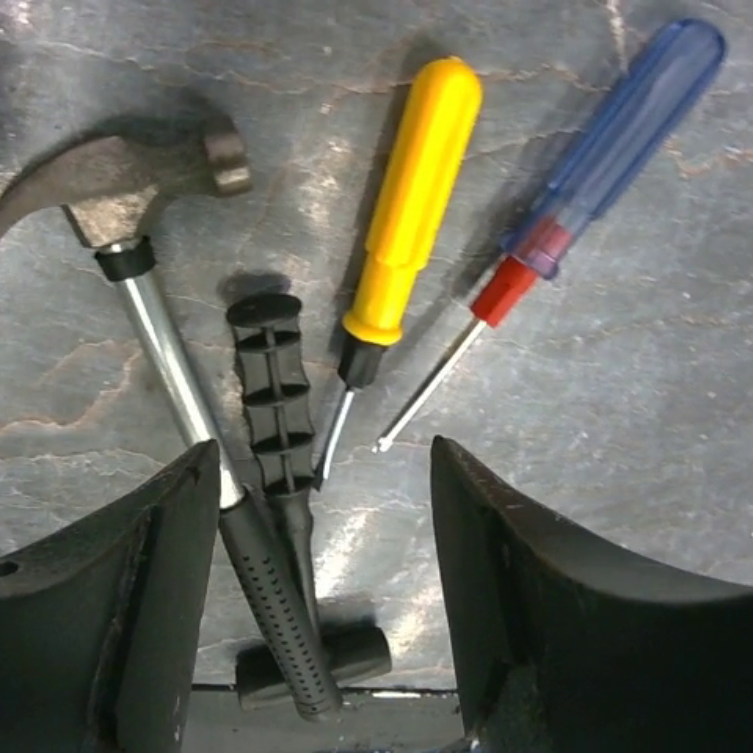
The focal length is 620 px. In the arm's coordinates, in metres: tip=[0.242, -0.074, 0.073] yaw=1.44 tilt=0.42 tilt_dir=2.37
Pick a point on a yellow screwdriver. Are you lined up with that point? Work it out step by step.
Yellow screwdriver: pixel (443, 101)
Going straight down, the gripper lands at: (282, 358)
Gap right in the picture ~ 0.044 m
Gap up in the picture ~ 0.074 m
Picture right, in the arm's axes = (cos(yaw), sin(yaw)) = (cos(1.44), sin(1.44)) = (0.130, 0.991)
Picture up, in the arm's axes = (-sin(yaw), cos(yaw)) = (-0.991, 0.130)
Move = gap right * picture right + gap up * picture up = 0.044 * (0.130, 0.991) + 0.074 * (-0.991, 0.130) = (-0.068, 0.053) m
Target = tip + move = (0.242, -0.074) + (-0.068, 0.053) = (0.174, -0.021) m
Length of the move = sqrt((-0.068)**2 + 0.053**2) = 0.086 m
Lined up (within 0.02 m)? 0.086 >= 0.02, so no
